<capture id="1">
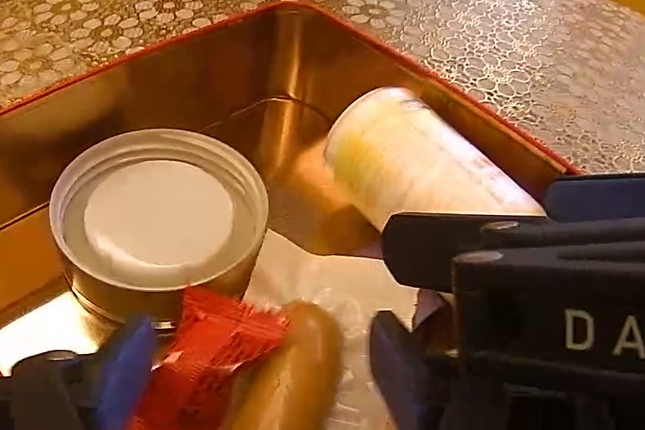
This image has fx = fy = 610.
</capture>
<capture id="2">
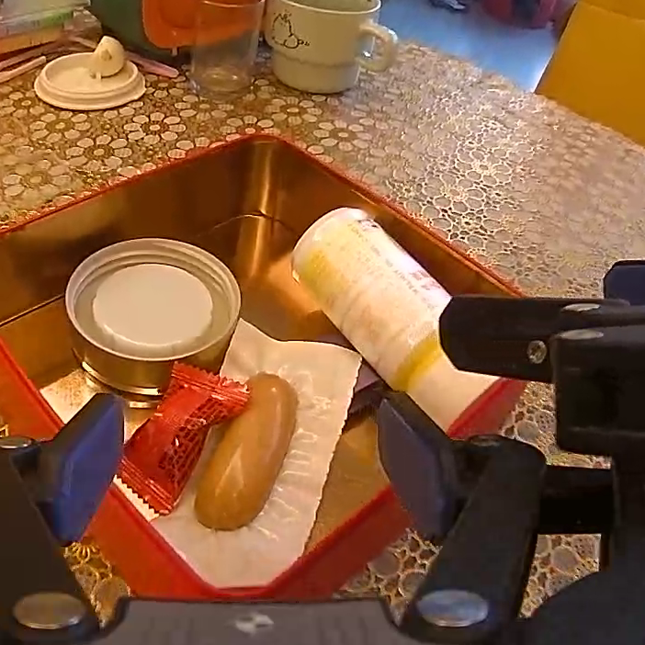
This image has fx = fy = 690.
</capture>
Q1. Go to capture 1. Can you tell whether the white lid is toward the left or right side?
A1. left

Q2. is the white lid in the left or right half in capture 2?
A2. left

